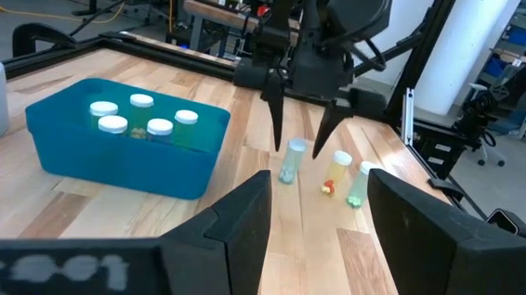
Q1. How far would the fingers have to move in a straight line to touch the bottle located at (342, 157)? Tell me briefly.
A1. approx 307 millimetres

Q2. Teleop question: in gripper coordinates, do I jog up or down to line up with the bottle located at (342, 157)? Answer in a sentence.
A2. The gripper should go down.

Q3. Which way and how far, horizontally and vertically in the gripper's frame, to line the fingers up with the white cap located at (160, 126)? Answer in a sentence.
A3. Shift 163 millimetres left and 55 millimetres down.

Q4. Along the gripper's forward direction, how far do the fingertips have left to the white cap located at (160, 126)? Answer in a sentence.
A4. I'd say 220 millimetres.

